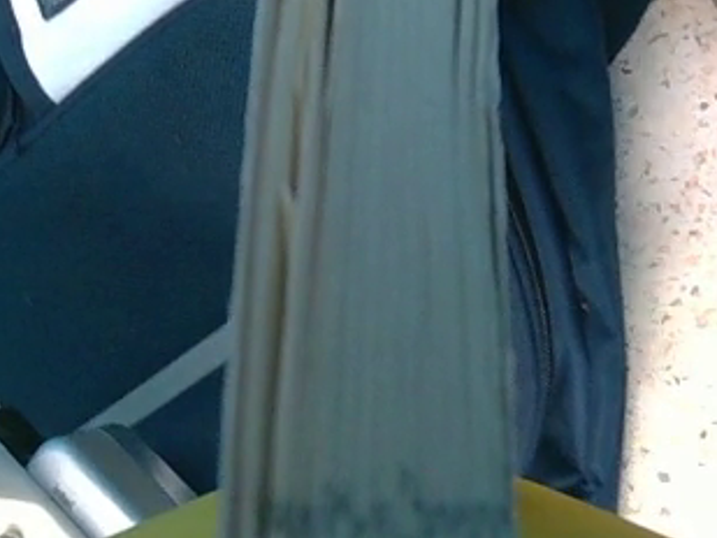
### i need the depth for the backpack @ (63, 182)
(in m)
approx. 0.314 m

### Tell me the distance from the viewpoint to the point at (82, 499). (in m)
approx. 0.189 m

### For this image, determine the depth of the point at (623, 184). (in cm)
approx. 27.4 cm

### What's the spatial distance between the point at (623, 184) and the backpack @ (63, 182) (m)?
approx. 0.187 m

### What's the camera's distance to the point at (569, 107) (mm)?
approx. 245 mm

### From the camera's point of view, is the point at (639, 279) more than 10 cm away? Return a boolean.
true

